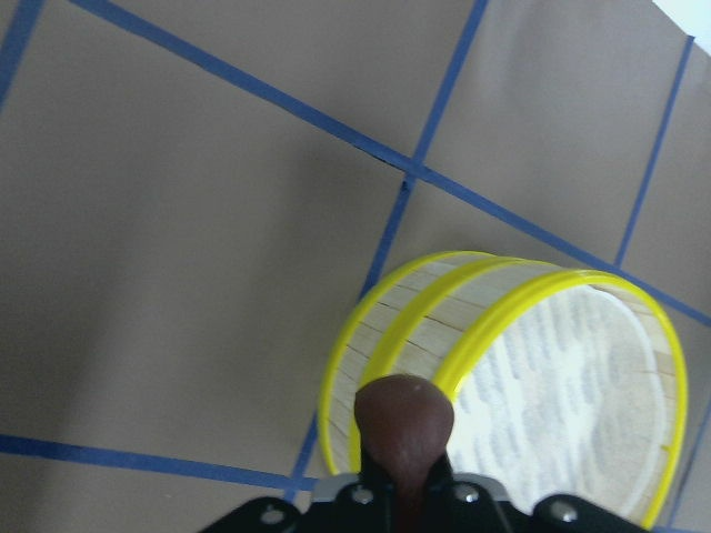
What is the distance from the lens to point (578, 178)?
1.472ft

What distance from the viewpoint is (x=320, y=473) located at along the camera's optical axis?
0.37 meters

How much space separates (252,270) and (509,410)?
18.7 centimetres

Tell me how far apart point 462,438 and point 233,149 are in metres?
0.23

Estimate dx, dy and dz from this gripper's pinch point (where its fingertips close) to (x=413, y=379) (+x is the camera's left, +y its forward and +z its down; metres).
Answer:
(-0.005, 0.003, -0.022)

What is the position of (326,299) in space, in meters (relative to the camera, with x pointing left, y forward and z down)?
(0.024, 0.356, 0.023)

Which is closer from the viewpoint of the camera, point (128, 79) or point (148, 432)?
point (128, 79)

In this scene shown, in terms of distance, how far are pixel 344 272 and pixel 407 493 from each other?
0.776ft

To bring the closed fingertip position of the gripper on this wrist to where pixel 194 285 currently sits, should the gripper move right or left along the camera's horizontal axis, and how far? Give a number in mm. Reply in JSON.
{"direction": "left", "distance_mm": 113}

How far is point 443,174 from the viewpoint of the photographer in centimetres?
38.6

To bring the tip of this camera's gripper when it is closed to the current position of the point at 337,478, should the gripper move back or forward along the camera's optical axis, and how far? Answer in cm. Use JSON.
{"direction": "back", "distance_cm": 3.6}

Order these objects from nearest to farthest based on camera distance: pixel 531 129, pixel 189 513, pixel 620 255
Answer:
pixel 189 513 < pixel 531 129 < pixel 620 255

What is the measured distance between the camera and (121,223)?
0.29 meters

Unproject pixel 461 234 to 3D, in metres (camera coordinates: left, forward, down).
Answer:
(-0.079, 0.400, -0.024)

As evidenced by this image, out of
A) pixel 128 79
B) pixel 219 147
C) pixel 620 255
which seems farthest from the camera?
pixel 620 255

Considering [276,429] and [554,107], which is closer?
[276,429]

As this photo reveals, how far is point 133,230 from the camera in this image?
11.66 inches

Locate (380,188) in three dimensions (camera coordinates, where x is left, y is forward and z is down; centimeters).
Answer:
(-1.4, 36.3, -5.5)

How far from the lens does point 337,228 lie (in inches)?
13.88

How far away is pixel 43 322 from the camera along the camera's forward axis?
282 millimetres

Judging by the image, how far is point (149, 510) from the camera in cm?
32.0

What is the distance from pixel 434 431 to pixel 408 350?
0.15 meters

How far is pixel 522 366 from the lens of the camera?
32.7 cm

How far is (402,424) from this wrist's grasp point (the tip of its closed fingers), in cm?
2.4

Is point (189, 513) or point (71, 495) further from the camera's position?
point (189, 513)

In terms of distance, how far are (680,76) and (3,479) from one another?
626 millimetres
